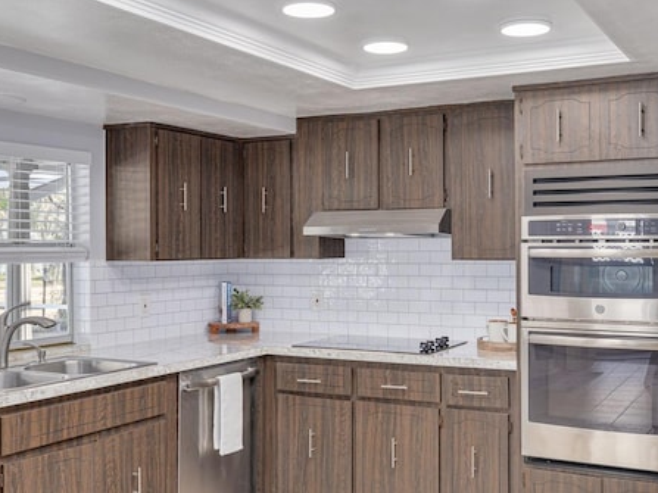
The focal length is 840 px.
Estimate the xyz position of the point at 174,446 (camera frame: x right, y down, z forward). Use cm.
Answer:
(-77, 100, 422)

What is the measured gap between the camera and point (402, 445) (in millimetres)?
4420

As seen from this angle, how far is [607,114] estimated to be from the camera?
385 cm

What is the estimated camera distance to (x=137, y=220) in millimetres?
4748

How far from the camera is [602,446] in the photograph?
12.6 feet

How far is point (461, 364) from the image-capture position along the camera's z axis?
4261 mm

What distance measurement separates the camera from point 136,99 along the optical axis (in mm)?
3946

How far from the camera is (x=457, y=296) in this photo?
5.00 m

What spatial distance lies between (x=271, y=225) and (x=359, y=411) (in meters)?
1.39

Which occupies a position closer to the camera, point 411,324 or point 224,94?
point 224,94

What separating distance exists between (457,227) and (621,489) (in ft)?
5.30

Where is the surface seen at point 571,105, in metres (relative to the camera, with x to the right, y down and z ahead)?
(1.15, -0.67, 3.94)

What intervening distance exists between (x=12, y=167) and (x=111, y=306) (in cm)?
99

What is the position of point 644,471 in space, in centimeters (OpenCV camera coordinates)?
(144, 103, 376)

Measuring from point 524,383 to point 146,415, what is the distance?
6.02 feet

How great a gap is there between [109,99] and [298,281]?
206 cm

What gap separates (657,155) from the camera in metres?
3.75

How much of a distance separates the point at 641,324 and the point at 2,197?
319cm

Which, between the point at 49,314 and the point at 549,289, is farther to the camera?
the point at 49,314

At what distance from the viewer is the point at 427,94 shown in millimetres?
4339

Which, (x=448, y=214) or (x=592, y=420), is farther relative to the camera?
(x=448, y=214)
